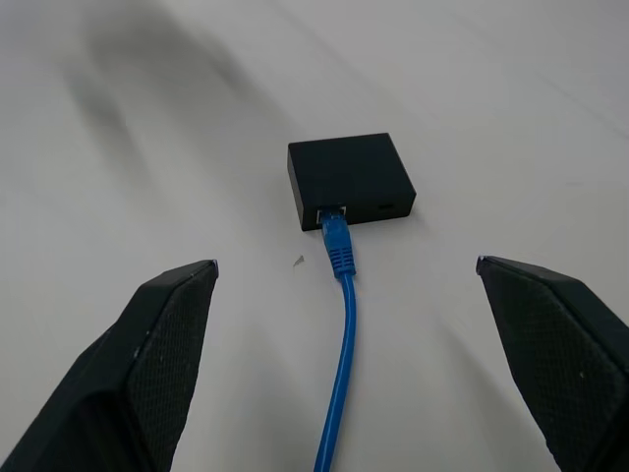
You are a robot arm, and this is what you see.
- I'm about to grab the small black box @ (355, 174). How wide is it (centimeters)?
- About 5.7 cm across.
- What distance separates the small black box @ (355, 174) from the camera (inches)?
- Depth: 7.5 in.
